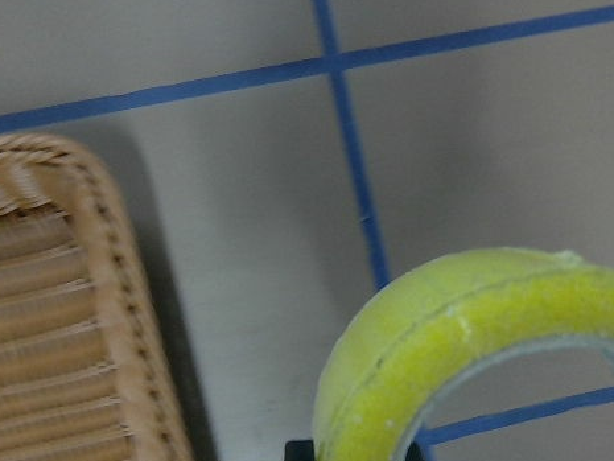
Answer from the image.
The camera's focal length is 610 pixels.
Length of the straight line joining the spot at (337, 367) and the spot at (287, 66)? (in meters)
0.251 meters or so.
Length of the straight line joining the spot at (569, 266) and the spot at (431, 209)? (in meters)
0.243 meters or so.
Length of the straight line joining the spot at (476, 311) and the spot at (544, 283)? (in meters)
0.015 meters or so.
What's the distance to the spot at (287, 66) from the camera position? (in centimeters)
36.6 centimeters.
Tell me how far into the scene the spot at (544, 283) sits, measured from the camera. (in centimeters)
Somewhere near 12.6 centimeters.
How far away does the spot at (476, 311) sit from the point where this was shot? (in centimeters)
12.5 centimeters from the camera.
